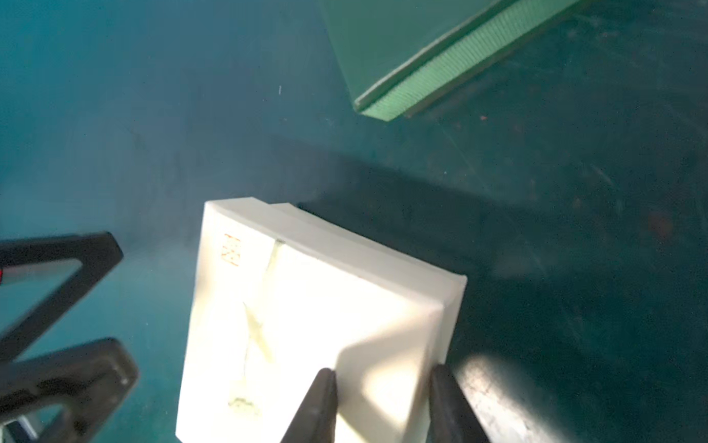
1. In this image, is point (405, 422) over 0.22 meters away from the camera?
no
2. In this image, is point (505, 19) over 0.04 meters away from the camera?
yes
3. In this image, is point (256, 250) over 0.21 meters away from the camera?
no
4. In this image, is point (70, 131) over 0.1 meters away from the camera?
yes
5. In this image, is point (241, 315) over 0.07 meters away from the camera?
yes
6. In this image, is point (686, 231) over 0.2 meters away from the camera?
no
